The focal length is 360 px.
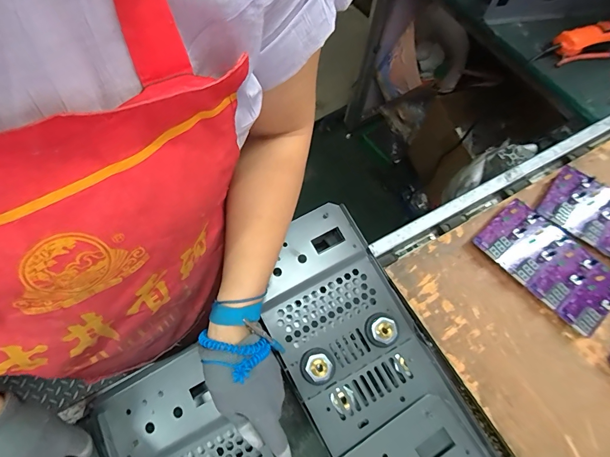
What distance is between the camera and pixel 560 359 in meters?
0.54

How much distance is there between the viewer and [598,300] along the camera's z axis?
1.807 feet

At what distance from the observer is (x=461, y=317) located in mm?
546

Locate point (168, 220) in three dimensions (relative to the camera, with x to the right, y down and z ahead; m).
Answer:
(-0.086, -0.005, 0.222)

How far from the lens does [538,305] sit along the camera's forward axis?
56.2cm

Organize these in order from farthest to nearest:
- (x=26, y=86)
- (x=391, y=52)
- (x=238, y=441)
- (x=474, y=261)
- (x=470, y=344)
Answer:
(x=391, y=52) > (x=474, y=261) > (x=470, y=344) > (x=238, y=441) > (x=26, y=86)

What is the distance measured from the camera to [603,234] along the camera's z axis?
1.959 ft

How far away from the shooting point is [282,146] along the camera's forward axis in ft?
1.10

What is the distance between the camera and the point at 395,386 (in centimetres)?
42.5

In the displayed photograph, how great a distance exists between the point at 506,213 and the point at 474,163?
6.58 inches

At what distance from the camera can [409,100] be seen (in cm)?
141.5

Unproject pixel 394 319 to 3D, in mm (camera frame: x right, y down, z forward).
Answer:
(103, 106, 441)

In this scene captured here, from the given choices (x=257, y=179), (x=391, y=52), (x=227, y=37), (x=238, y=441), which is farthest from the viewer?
(x=391, y=52)

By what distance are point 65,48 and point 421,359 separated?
0.43 m

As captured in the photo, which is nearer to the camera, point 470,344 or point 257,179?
point 257,179

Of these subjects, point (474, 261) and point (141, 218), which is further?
point (474, 261)

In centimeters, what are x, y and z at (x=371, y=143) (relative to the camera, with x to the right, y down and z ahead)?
(26.3, -34.5, 152.6)

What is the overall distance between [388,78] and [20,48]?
131.1 centimetres

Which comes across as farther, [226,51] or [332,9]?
[332,9]

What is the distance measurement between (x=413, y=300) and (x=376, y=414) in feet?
0.61

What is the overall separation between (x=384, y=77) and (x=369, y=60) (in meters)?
0.09

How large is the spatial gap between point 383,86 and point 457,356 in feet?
3.50

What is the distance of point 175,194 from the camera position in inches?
8.43
